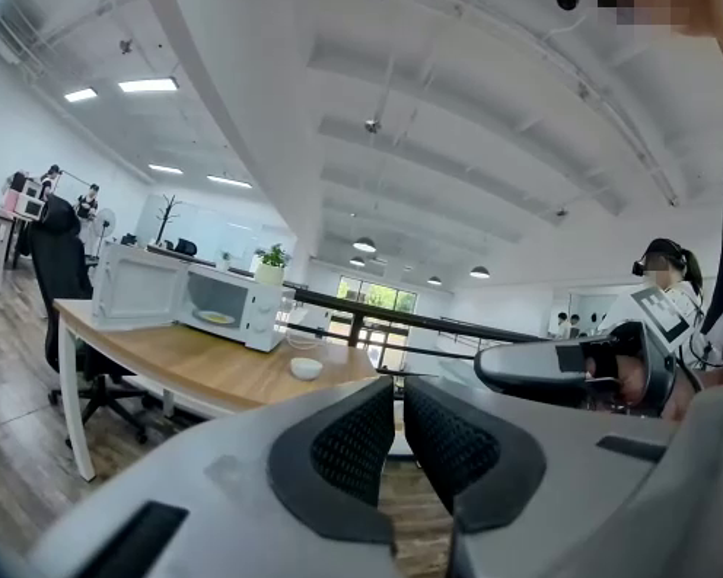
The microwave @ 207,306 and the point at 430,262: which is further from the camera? the point at 430,262
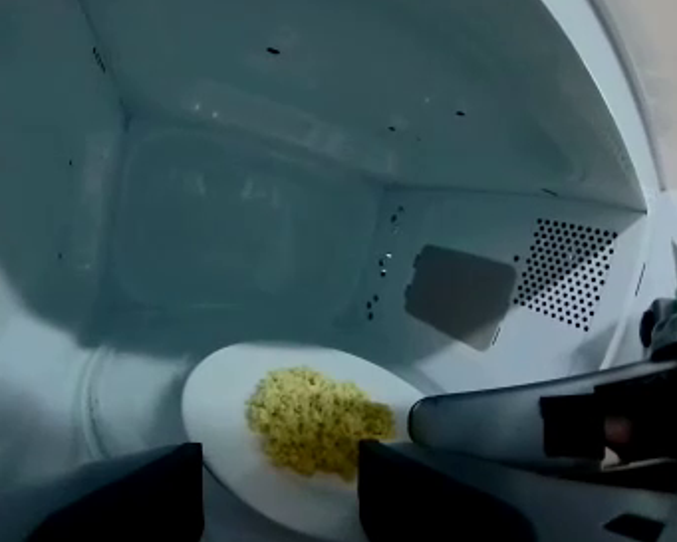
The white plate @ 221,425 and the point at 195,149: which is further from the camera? the point at 195,149
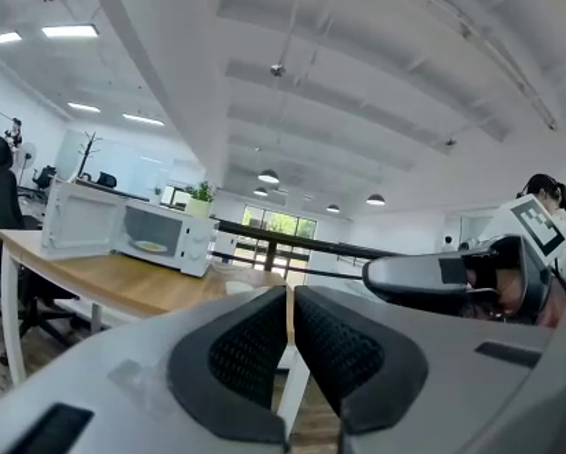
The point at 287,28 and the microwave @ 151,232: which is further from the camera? the point at 287,28
